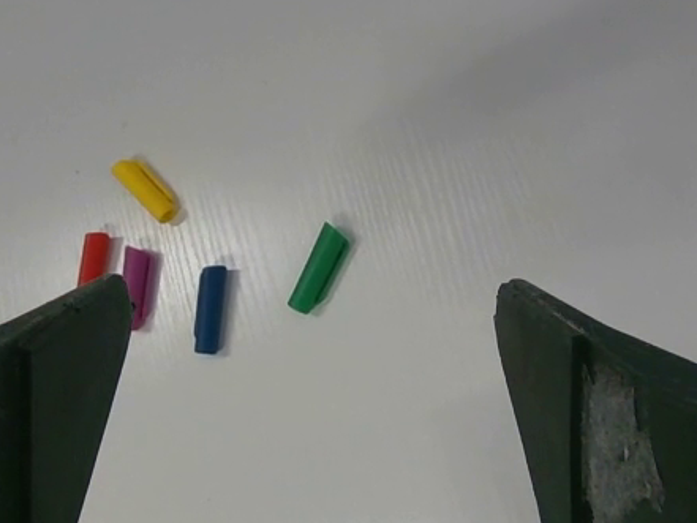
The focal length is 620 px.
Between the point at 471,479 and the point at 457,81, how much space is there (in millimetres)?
174

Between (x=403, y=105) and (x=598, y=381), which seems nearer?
(x=598, y=381)

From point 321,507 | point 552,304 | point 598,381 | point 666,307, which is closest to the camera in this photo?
point 598,381

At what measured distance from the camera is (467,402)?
0.876ft

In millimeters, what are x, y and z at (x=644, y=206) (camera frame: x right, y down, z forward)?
(122, -23, 256)

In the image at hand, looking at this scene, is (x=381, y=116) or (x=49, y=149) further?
(x=49, y=149)

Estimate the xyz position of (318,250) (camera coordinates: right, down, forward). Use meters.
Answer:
(-0.014, -0.005, 0.282)

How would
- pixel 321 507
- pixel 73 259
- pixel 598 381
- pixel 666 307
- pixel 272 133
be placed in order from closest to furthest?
pixel 598 381, pixel 666 307, pixel 321 507, pixel 272 133, pixel 73 259

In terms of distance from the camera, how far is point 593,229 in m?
0.26

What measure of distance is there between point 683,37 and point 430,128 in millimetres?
113

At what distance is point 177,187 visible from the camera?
31.6 centimetres

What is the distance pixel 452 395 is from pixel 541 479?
14.4cm

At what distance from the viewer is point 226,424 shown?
295 mm

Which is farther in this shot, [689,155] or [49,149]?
[49,149]

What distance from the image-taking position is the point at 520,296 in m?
0.14

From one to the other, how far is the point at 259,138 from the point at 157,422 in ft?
0.48

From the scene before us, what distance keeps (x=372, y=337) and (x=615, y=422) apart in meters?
0.19

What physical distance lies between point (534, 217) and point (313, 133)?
0.11 m

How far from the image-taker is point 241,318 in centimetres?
29.9

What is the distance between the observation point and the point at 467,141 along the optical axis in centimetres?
27.8

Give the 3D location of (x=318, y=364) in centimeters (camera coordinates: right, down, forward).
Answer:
(-1.4, 4.6, 28.6)

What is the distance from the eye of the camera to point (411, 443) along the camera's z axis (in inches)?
10.69

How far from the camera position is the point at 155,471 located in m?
0.30
